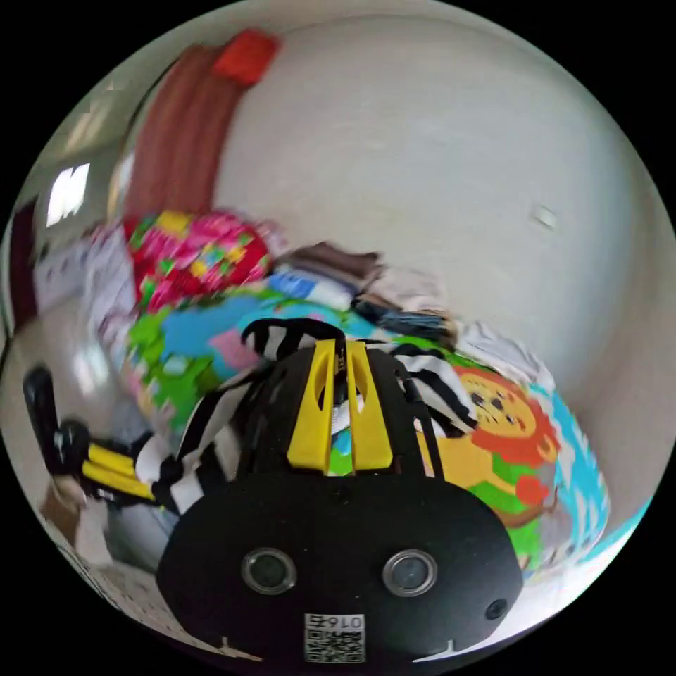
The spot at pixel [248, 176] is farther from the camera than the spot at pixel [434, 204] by 23.3 centimeters.
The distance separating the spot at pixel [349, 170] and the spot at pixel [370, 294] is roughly 82.0 centimeters.
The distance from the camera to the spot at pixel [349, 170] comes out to 90.7 centimeters.
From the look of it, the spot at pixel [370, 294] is 83.4 centimeters from the camera.
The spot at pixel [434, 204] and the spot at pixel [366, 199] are 38.5 centimeters apart.
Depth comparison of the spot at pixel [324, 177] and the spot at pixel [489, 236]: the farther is the spot at pixel [324, 177].
